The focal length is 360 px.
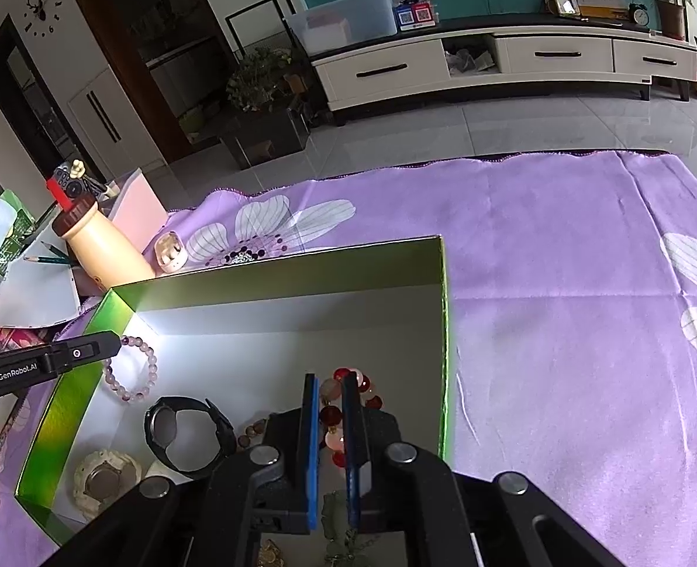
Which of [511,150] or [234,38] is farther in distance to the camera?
[234,38]

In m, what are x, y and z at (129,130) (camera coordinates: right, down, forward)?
(-1.624, -1.162, 2.161)

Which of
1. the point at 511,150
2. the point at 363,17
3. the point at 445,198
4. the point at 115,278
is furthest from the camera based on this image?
the point at 363,17

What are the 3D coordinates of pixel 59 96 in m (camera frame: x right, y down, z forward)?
(-2.327, -1.561, 1.916)

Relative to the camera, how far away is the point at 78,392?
0.715ft

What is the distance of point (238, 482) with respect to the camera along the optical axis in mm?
66

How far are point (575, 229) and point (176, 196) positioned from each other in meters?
2.02

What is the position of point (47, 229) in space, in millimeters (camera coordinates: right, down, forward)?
(-466, -88, 410)

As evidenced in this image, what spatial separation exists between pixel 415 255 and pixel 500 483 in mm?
138

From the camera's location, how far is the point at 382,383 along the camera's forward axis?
0.21m

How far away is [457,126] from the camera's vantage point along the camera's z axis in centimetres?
136.7

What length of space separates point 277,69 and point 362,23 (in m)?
0.51

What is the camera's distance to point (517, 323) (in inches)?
8.39

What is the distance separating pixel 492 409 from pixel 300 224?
0.26 m

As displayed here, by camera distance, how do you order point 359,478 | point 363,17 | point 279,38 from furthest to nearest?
point 279,38 → point 363,17 → point 359,478

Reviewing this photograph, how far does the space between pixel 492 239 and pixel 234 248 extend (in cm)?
25.7

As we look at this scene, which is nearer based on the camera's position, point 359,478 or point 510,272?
point 359,478

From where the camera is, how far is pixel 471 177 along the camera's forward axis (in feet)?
1.11

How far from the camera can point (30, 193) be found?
2.45 meters

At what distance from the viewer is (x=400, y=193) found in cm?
35.4

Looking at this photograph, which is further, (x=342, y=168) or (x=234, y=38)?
(x=234, y=38)

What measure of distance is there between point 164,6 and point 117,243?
3.88 m

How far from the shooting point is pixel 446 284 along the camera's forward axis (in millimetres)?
156
